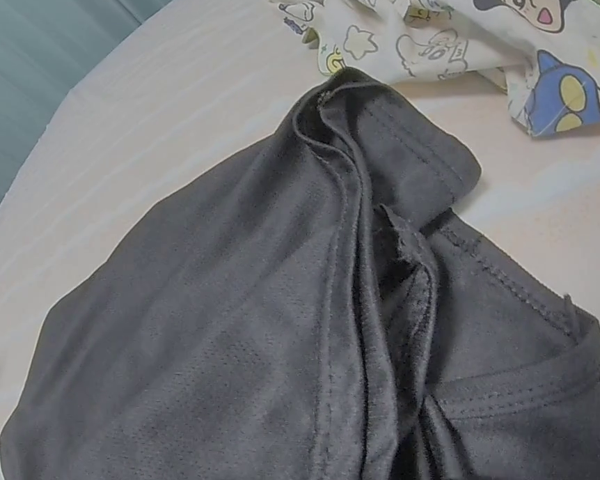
Tell me the distance from the camera to the surface at column 406, row 249.
Options: 5.5 inches | 3.6 inches
5.5 inches

Which is closer to the camera if you compare the surface at column 541, row 458 and the surface at column 435, row 27?
Options: the surface at column 435, row 27 | the surface at column 541, row 458
the surface at column 541, row 458

Camera-to-surface at column 66, row 171 range?
Options: 13.3 inches | 20.6 inches
20.6 inches

What's the distance to the surface at column 514, row 430 from the camera position?
Options: 3.2 inches | 0.9 inches | 1.7 inches
3.2 inches

Compute the depth of the surface at column 371, row 244 in camera coordinates.
Options: 18.7 inches | 5.6 inches | 10.2 inches
5.6 inches

Where along the depth axis is the surface at column 94, row 351, counting from the camera?
Options: 2.3 inches | 1.3 inches | 4.4 inches | 8.1 inches
8.1 inches

The surface at column 66, row 171 to the surface at column 435, row 27, how far?
Options: 22.0 inches | 14.2 inches
22.0 inches

